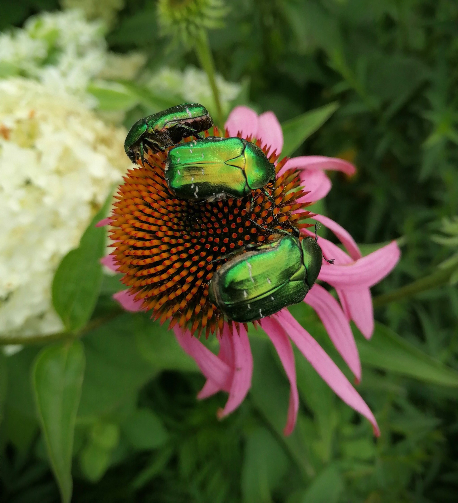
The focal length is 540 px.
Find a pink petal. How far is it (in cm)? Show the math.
Location: (325, 366)
Endpoints: (279, 312), (379, 435)
Span in pixels = sqrt((379 - 279)**2 + (435 - 312)**2) = 159 px
Actual span ~ 2.6 cm
Depth = focal length * actual span / span in pixels = 540 * 2.6 / 159 = 8.8 cm
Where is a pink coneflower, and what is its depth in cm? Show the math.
Location: (191, 247)
Endpoints: (120, 187), (377, 426)
Span in pixels = sqrt((377 - 120)**2 + (426 - 187)**2) = 351 px
Actual span ~ 5.9 cm
Depth = focal length * actual span / span in pixels = 540 * 5.9 / 351 = 9.1 cm
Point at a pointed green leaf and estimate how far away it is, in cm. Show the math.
Location: (80, 276)
Endpoints: (67, 329), (109, 195)
Span in pixels = sqrt((109 - 67)**2 + (329 - 195)**2) = 140 px
Actual span ~ 2.6 cm
Depth = focal length * actual span / span in pixels = 540 * 2.6 / 140 = 10.0 cm
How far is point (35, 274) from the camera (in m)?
0.108
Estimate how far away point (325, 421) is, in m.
0.106
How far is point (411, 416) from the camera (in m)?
0.138
